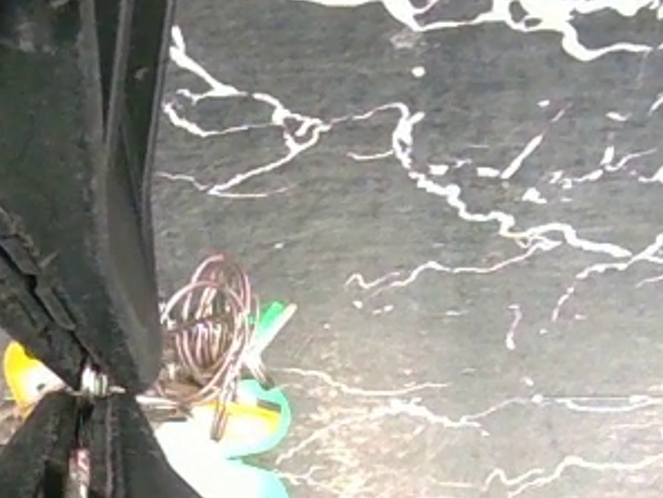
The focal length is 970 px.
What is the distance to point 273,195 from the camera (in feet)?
0.99

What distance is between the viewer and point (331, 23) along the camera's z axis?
0.32 m

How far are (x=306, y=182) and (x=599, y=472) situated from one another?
0.12 metres

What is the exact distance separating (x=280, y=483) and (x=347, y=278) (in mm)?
65

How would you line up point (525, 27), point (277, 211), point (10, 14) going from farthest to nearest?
point (525, 27)
point (277, 211)
point (10, 14)

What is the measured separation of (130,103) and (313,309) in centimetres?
17.1

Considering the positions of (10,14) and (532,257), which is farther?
(532,257)

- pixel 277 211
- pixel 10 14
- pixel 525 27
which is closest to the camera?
pixel 10 14

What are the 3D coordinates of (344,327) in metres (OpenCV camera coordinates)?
(0.003, 0.024, 0.298)

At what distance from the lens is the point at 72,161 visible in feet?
0.30

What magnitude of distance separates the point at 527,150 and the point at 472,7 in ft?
0.16

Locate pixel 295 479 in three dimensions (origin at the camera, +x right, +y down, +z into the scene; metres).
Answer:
(-0.011, 0.068, 0.288)

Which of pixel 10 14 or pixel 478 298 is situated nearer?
pixel 10 14

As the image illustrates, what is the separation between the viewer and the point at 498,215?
31.0cm

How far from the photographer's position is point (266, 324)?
0.966 ft

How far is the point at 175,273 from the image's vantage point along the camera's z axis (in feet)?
0.97

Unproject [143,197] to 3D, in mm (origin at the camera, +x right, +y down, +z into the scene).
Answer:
(-26, -7, 133)

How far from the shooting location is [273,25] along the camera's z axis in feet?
1.02

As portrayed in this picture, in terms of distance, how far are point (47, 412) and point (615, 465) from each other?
8.37 inches

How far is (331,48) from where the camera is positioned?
313mm

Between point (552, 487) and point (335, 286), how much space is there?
0.281ft

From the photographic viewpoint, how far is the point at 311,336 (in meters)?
0.30

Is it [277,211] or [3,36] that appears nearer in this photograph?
[3,36]
